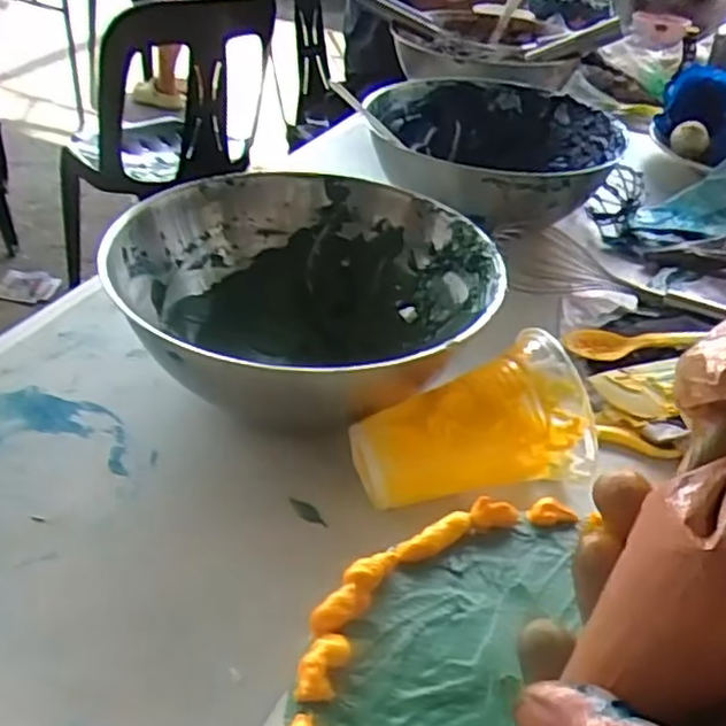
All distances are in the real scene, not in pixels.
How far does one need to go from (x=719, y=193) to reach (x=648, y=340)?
32.6 cm

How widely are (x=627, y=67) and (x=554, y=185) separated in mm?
619

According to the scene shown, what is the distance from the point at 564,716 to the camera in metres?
0.174

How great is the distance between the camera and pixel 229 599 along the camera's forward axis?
0.376m

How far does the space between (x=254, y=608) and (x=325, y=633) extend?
4.78 inches

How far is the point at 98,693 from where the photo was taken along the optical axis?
0.331 m

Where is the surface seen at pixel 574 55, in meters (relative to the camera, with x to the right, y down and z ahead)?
(0.249, -0.361, 0.881)

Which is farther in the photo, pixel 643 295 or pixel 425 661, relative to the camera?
pixel 643 295

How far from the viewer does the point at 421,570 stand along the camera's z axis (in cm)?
29.0

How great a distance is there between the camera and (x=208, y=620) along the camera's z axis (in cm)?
36.5

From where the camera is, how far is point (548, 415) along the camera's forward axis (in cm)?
40.0

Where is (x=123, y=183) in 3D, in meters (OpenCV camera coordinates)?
(-0.546, -0.410, 1.710)

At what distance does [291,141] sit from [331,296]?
1520 mm

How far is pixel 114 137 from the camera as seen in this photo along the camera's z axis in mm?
1788

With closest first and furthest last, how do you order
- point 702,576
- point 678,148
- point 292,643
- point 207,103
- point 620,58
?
point 702,576
point 292,643
point 678,148
point 620,58
point 207,103

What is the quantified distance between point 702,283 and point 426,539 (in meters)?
0.467

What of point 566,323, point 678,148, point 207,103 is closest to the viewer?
point 566,323

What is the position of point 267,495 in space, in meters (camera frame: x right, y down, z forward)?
(-0.056, 0.077, 0.436)

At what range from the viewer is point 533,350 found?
1.385 ft

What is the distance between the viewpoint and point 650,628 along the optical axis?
6.79 inches

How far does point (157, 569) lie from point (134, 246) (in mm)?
213

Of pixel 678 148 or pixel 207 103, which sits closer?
pixel 678 148

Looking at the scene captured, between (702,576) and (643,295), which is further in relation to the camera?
(643,295)
